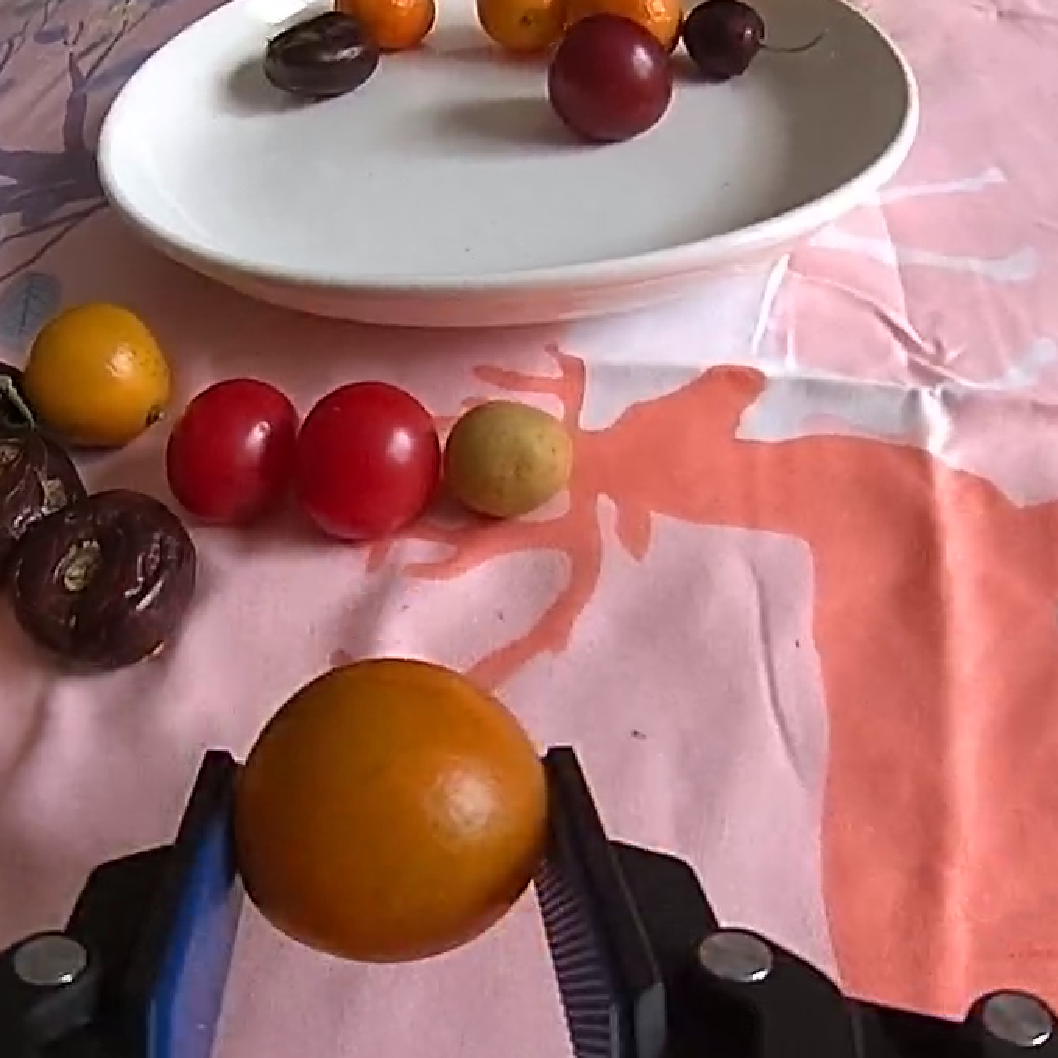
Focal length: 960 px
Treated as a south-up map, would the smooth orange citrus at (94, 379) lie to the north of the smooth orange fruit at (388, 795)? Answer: No.
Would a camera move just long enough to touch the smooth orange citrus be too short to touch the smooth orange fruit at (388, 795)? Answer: No.
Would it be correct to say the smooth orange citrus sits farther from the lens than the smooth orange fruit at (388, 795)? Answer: Yes.
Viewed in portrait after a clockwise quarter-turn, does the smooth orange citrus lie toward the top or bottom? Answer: Top.
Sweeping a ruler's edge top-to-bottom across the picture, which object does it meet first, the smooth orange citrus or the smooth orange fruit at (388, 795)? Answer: The smooth orange citrus.
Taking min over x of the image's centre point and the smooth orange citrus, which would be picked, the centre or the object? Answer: The object.
